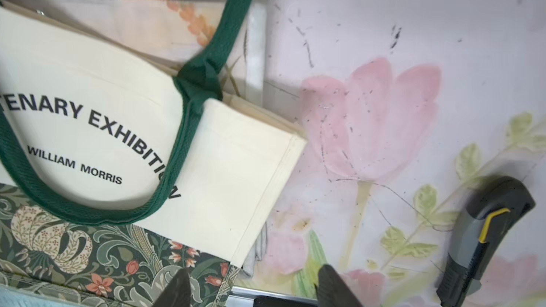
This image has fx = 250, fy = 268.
The distance separating the box cutter from the fingertips is 8.6 in.
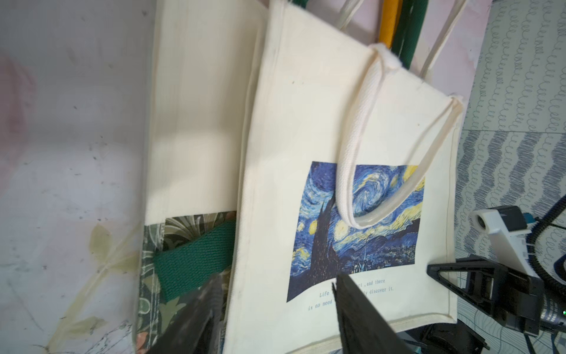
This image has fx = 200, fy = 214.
The distance separating the green strap at <193, 260> from the fingertips is 3.1 in.
